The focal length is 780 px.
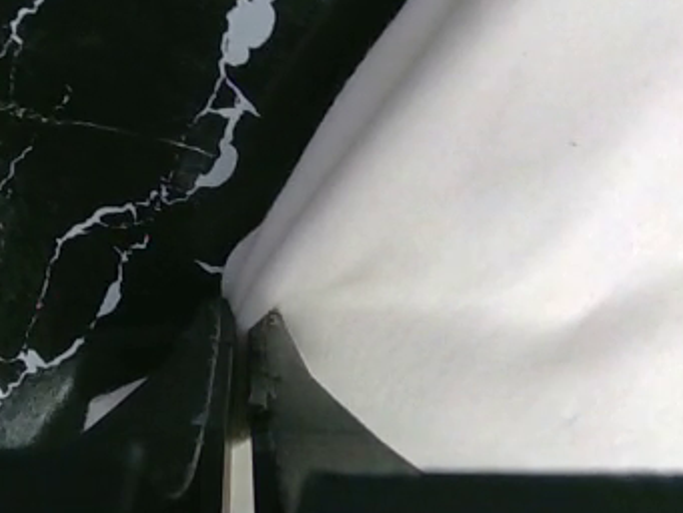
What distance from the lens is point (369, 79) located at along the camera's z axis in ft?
0.49

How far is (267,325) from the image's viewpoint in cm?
12.8

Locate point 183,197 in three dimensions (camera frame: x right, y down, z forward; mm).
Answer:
(-30, -11, 147)

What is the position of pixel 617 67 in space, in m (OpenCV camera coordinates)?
(0.057, -0.039, 0.167)

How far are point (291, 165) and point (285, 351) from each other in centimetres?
5.0

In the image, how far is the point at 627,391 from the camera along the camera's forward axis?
19.0 cm

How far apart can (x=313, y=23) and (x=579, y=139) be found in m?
0.06

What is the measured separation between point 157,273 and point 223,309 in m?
0.02

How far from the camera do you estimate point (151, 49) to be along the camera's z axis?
136 millimetres

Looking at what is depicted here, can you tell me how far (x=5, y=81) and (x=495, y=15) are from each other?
92 mm

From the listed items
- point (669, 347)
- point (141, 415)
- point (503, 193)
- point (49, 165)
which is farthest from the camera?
point (669, 347)

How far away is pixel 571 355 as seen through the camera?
0.18 meters

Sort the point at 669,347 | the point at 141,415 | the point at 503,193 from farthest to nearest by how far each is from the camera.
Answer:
the point at 669,347 > the point at 503,193 > the point at 141,415

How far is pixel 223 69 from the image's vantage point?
0.467 feet

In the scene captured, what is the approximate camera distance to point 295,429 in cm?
8.7

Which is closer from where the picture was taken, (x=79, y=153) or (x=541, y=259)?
(x=79, y=153)

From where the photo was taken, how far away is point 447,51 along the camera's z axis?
0.496 ft

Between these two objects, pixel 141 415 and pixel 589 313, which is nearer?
pixel 141 415

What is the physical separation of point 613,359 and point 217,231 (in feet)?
0.32

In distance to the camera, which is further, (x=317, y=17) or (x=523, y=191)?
(x=523, y=191)

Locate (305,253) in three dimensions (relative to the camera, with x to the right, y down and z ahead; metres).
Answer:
(-0.007, -0.001, 0.151)

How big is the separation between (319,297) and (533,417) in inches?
2.39

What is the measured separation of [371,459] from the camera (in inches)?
3.28
